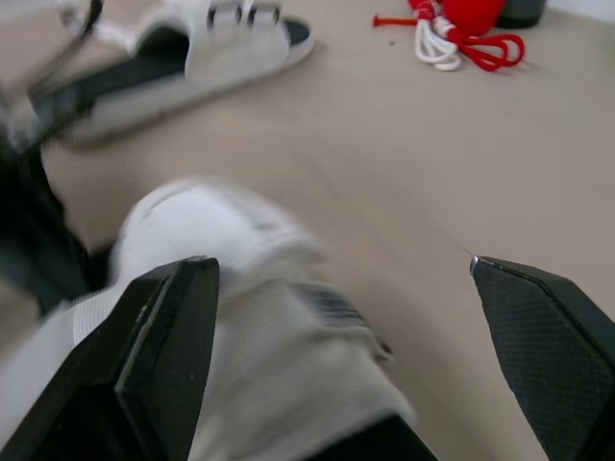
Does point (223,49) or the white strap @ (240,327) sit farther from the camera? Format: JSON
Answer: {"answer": "point (223,49)"}
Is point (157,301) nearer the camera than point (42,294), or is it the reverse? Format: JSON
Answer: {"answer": "point (157,301)"}
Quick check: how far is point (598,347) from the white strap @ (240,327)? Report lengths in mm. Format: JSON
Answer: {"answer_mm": 82}
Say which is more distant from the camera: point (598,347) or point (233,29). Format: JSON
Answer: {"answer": "point (233,29)"}
